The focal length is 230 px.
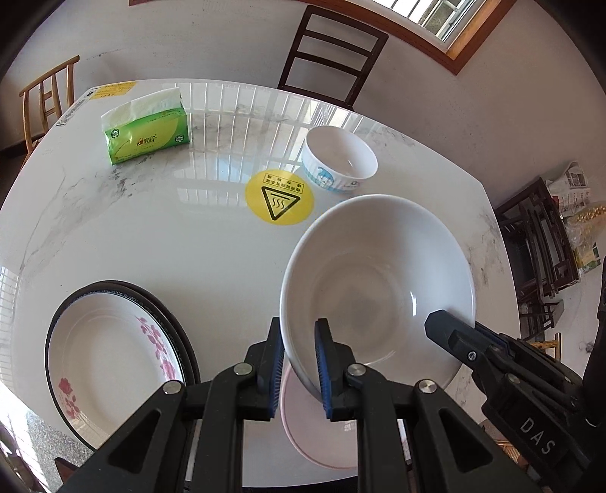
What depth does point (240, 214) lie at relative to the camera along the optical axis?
0.942 ft

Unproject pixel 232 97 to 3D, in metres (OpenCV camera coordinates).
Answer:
(-0.137, -0.340, 0.379)

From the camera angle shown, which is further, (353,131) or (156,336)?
(353,131)

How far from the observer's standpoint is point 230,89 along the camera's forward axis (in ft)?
1.277

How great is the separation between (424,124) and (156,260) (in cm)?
138.9

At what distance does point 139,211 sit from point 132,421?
281mm

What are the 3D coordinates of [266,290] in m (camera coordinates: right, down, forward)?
(-0.037, 0.032, 0.262)

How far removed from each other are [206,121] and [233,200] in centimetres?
18.9

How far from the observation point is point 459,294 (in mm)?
113

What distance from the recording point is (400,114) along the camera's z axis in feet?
3.167

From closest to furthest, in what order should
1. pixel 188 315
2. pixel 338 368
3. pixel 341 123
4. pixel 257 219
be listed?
pixel 338 368 < pixel 188 315 < pixel 257 219 < pixel 341 123

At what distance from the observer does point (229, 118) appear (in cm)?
35.0

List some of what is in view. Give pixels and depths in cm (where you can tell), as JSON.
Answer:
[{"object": "large white bowl", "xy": [375, 281], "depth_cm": 15.0}, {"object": "green tissue pack", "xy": [146, 129], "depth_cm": 23.6}, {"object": "wooden chair", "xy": [46, 99]}, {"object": "dark chair", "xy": [328, 62]}, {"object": "round yellow heat-warning sticker", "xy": [279, 197], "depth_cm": 31.4}, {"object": "marble table", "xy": [159, 243], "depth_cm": 24.2}]

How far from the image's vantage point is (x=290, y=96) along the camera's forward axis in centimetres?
43.0

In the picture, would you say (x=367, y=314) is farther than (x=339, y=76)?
No

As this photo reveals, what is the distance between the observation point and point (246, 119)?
0.360 metres

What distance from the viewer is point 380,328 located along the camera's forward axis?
14.9 cm

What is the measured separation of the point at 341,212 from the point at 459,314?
0.305ft
